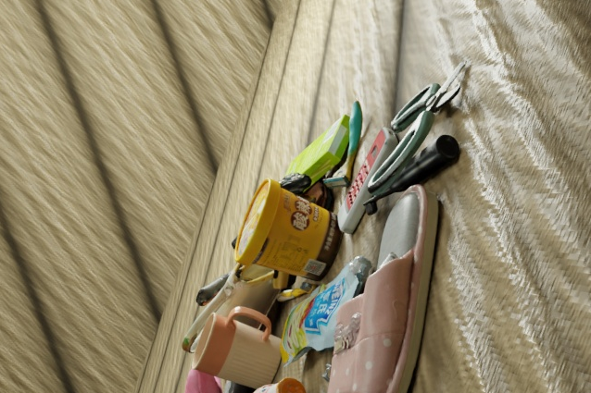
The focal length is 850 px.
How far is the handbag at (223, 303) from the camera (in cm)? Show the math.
Opposite edges: (182, 341), (278, 292)
Actual size across the line of sight ~ 16.3 cm
Size in pixels = sqrt((278 - 182)**2 + (341 - 292)**2) = 108 px
Distance from the camera = focal length * actual size / size in pixels = 850 * 16.3 / 108 = 128.3 cm
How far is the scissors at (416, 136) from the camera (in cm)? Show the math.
Opposite edges: (465, 60), (372, 198)
Actual size across the line of sight ~ 17.7 cm
Size in pixels = sqrt((465 - 372)**2 + (198 - 60)**2) = 166 px
Distance from the camera = focal length * actual size / size in pixels = 850 * 17.7 / 166 = 90.6 cm
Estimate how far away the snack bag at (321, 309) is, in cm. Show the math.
Opposite edges: (370, 261), (284, 363)
Actual size across the line of sight ~ 15.4 cm
Size in pixels = sqrt((370 - 284)**2 + (363 - 261)**2) = 133 px
Distance from the camera = focal length * actual size / size in pixels = 850 * 15.4 / 133 = 98.4 cm
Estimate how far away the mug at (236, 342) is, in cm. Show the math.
Opposite edges: (200, 334), (281, 361)
Actual size across the line of sight ~ 11.8 cm
Size in pixels = sqrt((281 - 200)**2 + (361 - 334)**2) = 85 px
Distance from the camera = focal length * actual size / size in pixels = 850 * 11.8 / 85 = 118.0 cm
